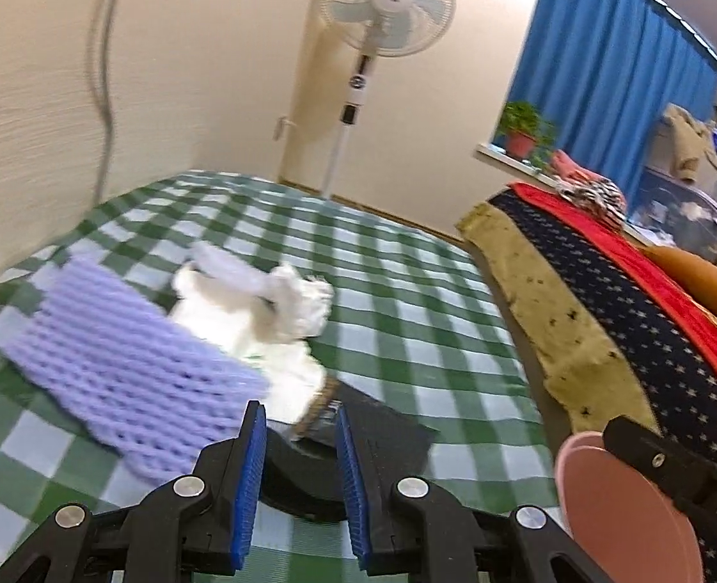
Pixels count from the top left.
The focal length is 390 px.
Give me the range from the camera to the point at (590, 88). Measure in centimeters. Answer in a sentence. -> I'd say 188.5 centimeters.
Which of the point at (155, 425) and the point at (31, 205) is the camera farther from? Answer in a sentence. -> My answer is the point at (31, 205).
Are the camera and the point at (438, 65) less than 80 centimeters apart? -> No
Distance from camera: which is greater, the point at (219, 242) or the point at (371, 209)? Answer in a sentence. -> It's the point at (371, 209).
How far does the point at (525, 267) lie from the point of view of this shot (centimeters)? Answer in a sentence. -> The camera is 85.8 centimeters from the point at (525, 267).
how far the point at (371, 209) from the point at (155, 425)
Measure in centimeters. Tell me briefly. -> Straight line: 153.9 centimeters.
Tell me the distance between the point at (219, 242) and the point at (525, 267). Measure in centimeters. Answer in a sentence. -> My estimate is 70.9 centimeters.
